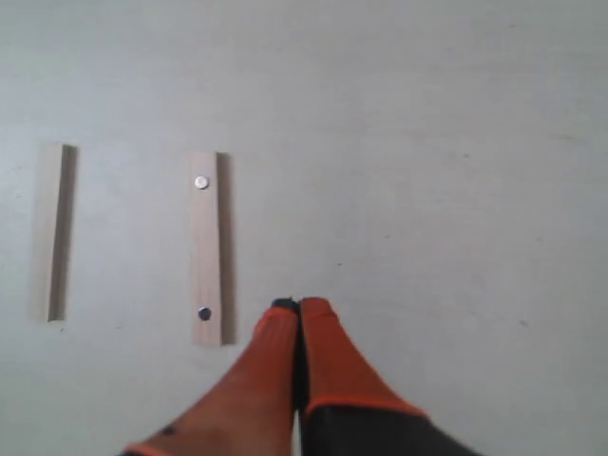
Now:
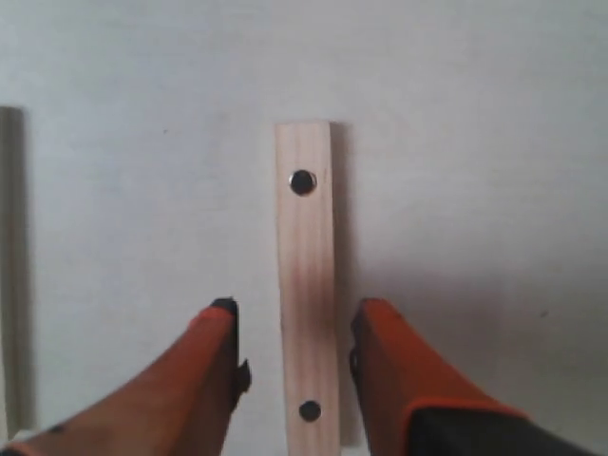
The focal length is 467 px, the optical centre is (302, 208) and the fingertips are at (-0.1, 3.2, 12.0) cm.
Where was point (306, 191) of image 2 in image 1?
[202, 188]
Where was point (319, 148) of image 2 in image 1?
[210, 165]
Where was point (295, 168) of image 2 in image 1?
[197, 176]
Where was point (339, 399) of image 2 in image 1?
[221, 311]
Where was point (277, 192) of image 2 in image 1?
[188, 188]
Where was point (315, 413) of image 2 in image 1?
[208, 316]
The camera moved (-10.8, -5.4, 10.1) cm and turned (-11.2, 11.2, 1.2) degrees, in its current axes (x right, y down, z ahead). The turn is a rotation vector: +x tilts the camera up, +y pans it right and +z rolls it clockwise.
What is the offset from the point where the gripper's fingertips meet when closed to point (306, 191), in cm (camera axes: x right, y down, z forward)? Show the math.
Match in image 1: (202, 188)
Lens distortion: small
Corrected for the turn = (202, 188) rotated by (11.2, -11.2, -1.2) degrees = (95, 93)
Parallax in x = 95 - 306 = -211 px
Pixels from centre = 95 - 302 = -207 px
Depth = (focal length * move right - pixels from centre * move ahead) / parallax = (467 * (-10.8) - (-207) * 10.1) / (-211) = (-5043.6 - (-2090.7)) / (-211) = -2952.9 / (-211) = 14.0 cm
Right of the camera = (x - centre x) * depth / focal length = (306 - 302) * 14.0 / 467 = 0.1 cm
Down from the camera = (y - centre y) * depth / focal length = (191 - 208) * 14.0 / 467 = -0.5 cm
Offset = (right, down, depth) - fingertips = (0.1, -0.5, 14.0) - (-0.1, 3.2, 12.0) = (0.2, -3.7, 2.0) cm
If I closed now, would that point be between the fingertips? no
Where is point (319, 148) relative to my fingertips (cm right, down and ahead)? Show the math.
Match in image 1: (210, 165)
Lens distortion: small
Corrected for the turn = (210, 165) rotated by (11.2, -11.2, -1.2) degrees = (102, 67)
Parallax in x = 102 - 319 = -217 px
Pixels from centre = 102 - 302 = -200 px
Depth = (focal length * move right - pixels from centre * move ahead) / parallax = (467 * (-10.8) - (-200) * 10.1) / (-217) = (-5043.6 - (-2020)) / (-217) = -3023.6 / (-217) = 13.9 cm
Right of the camera = (x - centre x) * depth / focal length = (319 - 302) * 13.9 / 467 = 0.5 cm
Down from the camera = (y - centre y) * depth / focal length = (148 - 208) * 13.9 / 467 = -1.8 cm
Offset = (right, down, depth) - fingertips = (0.5, -1.8, 13.9) - (-0.1, 3.2, 12.0) = (0.6, -5.0, 1.9) cm
If I closed now, would that point be between the fingertips? no
